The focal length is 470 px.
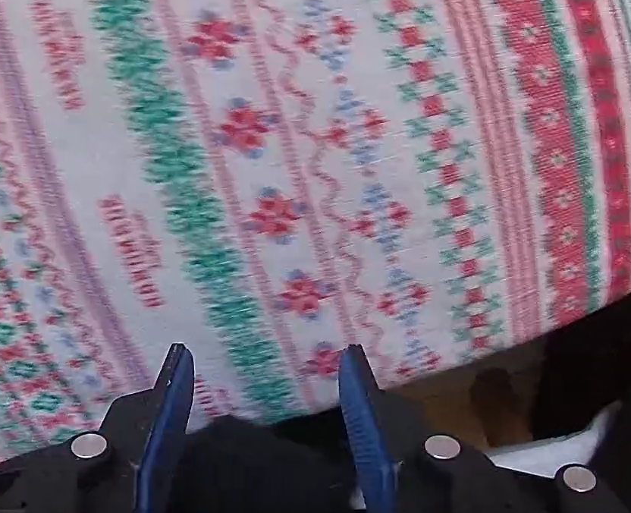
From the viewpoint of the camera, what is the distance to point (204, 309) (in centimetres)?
16.8

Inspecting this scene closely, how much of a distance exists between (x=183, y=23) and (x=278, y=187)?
0.06 m

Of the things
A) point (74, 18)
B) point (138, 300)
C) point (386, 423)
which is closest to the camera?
point (386, 423)

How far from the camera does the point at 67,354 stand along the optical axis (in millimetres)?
173

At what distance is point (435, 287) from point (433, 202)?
32 millimetres

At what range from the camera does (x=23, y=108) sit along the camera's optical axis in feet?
0.46

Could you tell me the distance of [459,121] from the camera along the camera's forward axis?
15.0 cm

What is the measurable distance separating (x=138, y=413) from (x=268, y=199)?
8.9cm

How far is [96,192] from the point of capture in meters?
0.15

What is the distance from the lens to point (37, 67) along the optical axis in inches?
5.29

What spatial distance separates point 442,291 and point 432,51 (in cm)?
8.6

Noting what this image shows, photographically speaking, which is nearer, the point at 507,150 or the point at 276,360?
the point at 507,150

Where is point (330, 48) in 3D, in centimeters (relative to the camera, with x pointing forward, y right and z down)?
(14.1, 0.6, -6.6)

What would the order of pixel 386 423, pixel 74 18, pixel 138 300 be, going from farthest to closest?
pixel 138 300
pixel 74 18
pixel 386 423

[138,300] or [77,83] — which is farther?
[138,300]

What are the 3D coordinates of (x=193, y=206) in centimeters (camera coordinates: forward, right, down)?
(15.5, -4.1, -1.7)

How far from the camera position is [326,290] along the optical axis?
0.17 meters

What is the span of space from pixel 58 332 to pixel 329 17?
15.8 centimetres

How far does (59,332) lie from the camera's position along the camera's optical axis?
0.17 meters

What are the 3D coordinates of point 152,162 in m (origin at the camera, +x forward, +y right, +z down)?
(0.149, -0.055, -0.032)

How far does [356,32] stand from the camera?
13.9 cm

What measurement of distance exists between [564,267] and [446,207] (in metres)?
0.06

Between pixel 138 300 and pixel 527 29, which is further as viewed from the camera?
pixel 138 300
